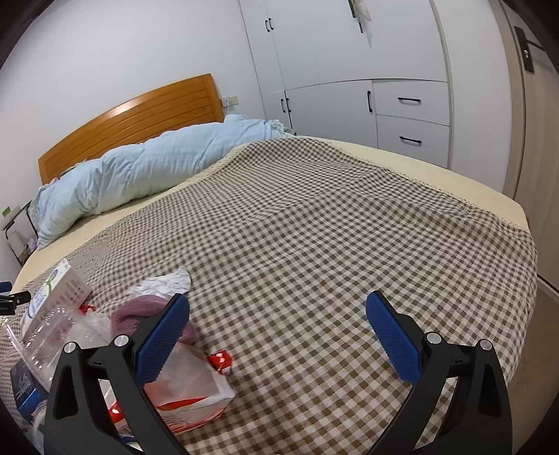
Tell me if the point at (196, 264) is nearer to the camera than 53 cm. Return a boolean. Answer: True
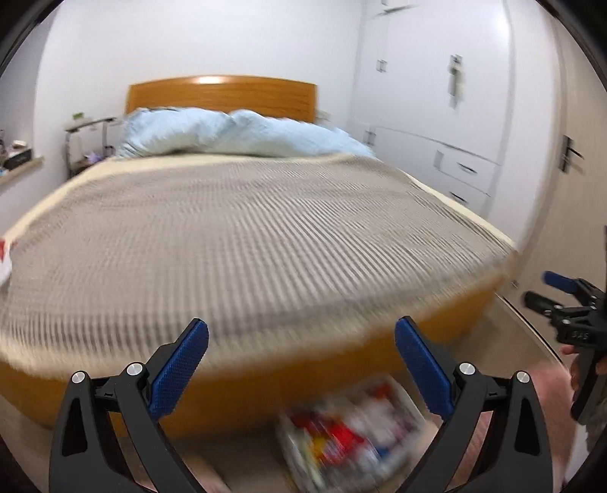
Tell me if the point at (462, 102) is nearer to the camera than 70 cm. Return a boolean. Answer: False
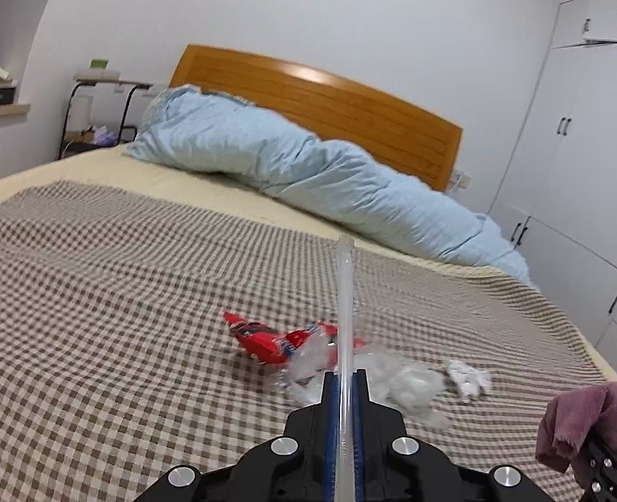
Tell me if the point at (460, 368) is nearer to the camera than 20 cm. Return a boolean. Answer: False
